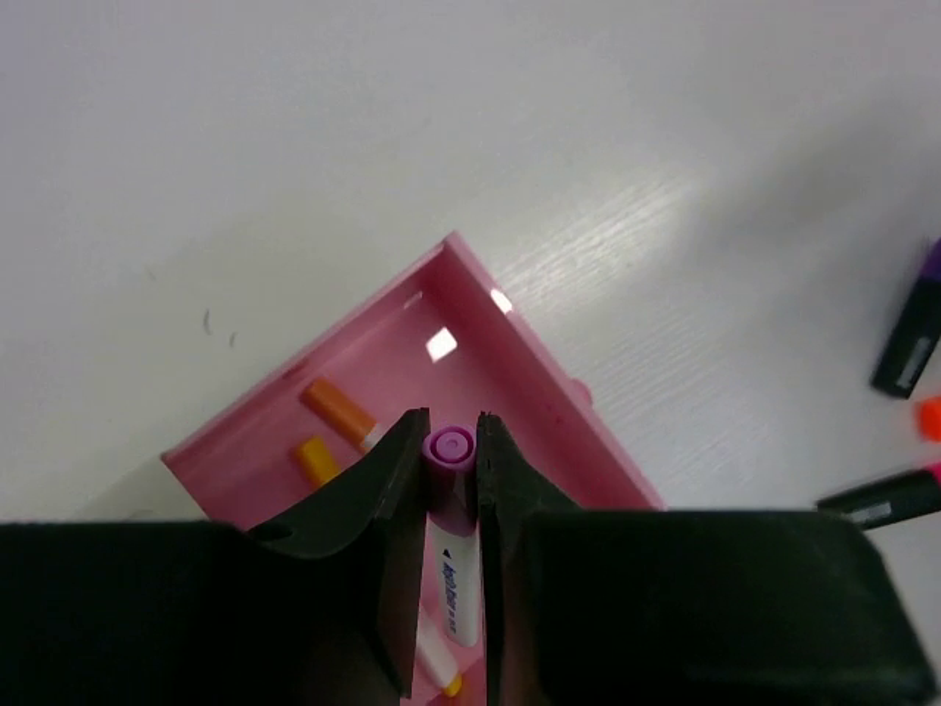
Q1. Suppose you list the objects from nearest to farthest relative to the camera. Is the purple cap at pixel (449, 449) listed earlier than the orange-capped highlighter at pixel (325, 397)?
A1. Yes

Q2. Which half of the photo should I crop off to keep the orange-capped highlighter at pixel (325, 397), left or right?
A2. Right

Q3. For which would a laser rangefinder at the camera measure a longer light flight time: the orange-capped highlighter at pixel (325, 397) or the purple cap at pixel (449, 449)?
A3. The orange-capped highlighter

